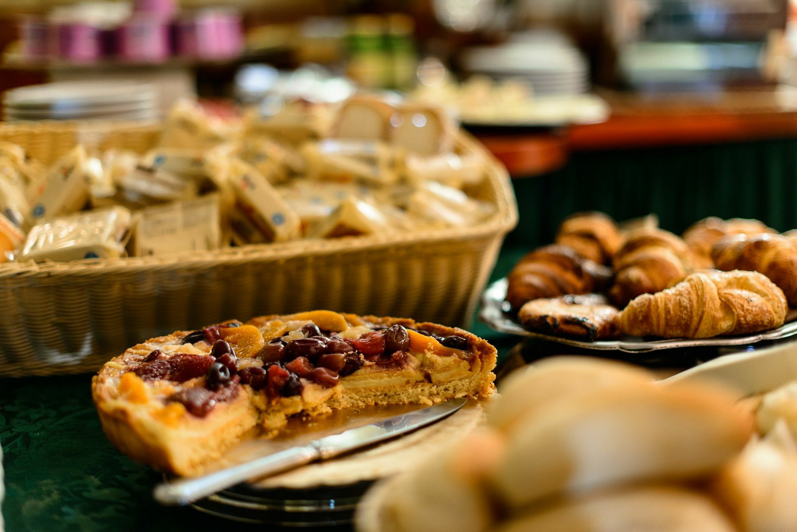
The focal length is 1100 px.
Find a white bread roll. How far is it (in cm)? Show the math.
Pixel: (621, 441)
Edges: (496, 467), (750, 414)
Span in the image = √((750 - 496)² + (467 - 414)²) = 259 px
Physical span ≈ 11.7 cm
Distance = focal length · physical span / span in the image = 1100 · 11.7 / 259 = 49.7 cm
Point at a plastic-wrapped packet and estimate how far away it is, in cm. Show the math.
Pixel: (79, 236)
Edges: (14, 257), (130, 225)
Span in the image = √((130 - 14)² + (257 - 225)²) = 120 px
Physical span ≈ 8.9 cm
Distance = focal length · physical span / span in the image = 1100 · 8.9 / 120 = 81.6 cm
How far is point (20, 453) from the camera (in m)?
0.710
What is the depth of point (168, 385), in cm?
66.1
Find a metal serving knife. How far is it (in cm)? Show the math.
Pixel: (303, 454)
Edges: (155, 499), (466, 401)
Span in the image = √((466 - 155)² + (499 - 401)²) = 326 px
Physical span ≈ 18.4 cm
Distance = focal length · physical span / span in the image = 1100 · 18.4 / 326 = 62.1 cm
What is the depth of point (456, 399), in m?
0.706
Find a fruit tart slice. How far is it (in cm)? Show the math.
Pixel: (276, 380)
Edges: (98, 406), (490, 345)
Span in the image = √((490 - 98)² + (406 - 345)²) = 397 px
Physical span ≈ 24.9 cm
Distance = focal length · physical span / span in the image = 1100 · 24.9 / 397 = 69.0 cm
